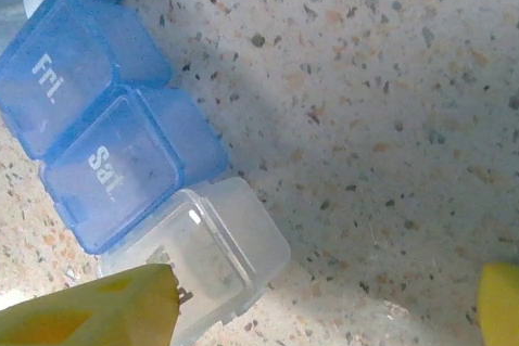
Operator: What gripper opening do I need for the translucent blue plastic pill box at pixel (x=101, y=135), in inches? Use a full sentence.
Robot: Edge to edge, the translucent blue plastic pill box at pixel (x=101, y=135) spans 1.0in.
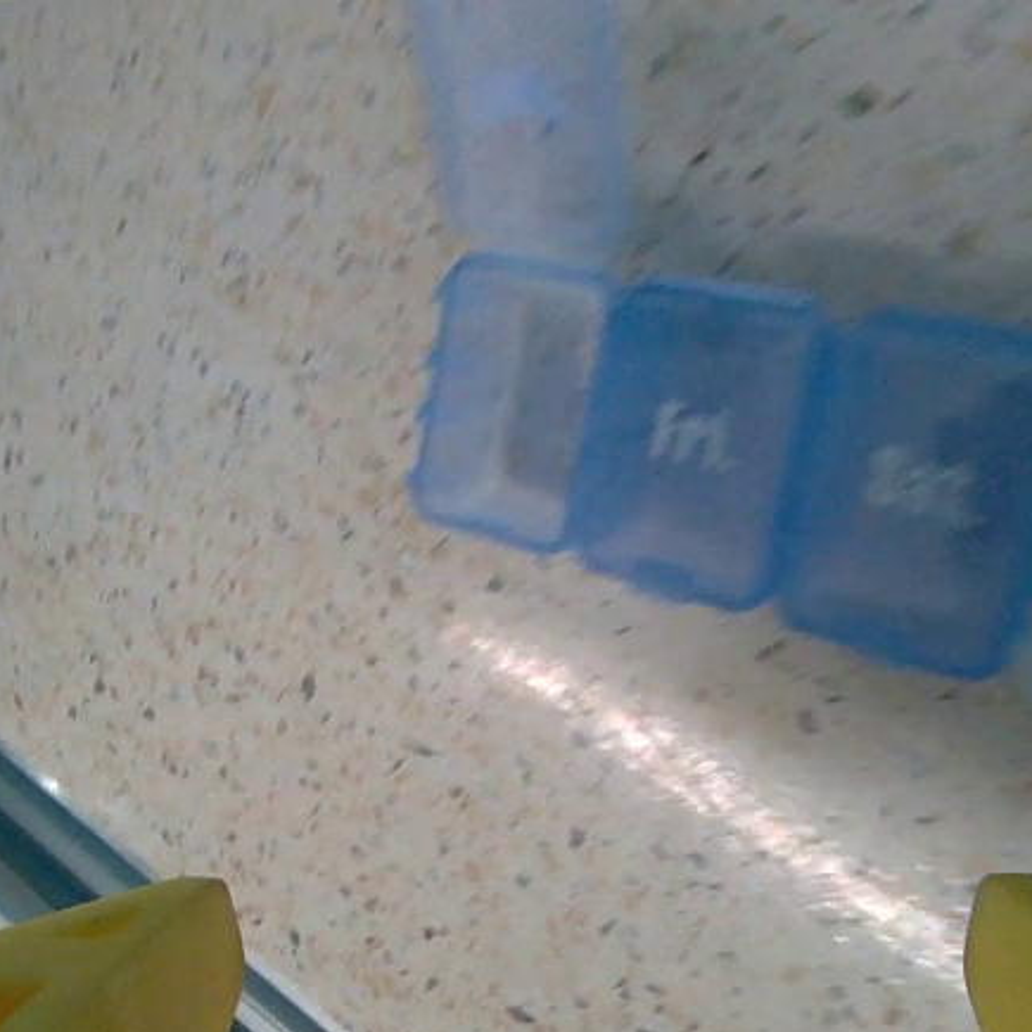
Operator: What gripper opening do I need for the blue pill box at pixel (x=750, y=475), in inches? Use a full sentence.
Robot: Edge to edge, the blue pill box at pixel (x=750, y=475) spans 1.1in.
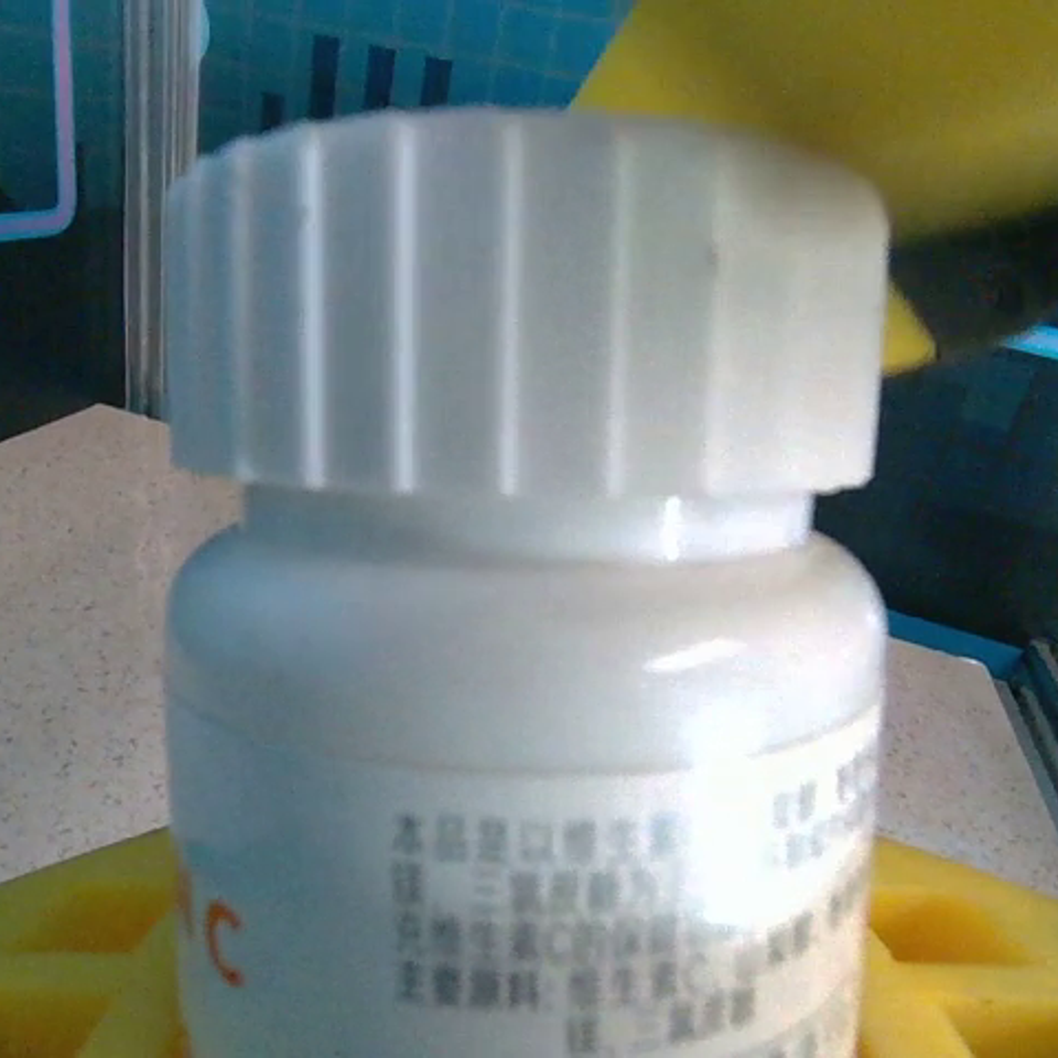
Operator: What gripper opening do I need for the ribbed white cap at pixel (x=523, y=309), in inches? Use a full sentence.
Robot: Edge to edge, the ribbed white cap at pixel (x=523, y=309) spans 0.8in.
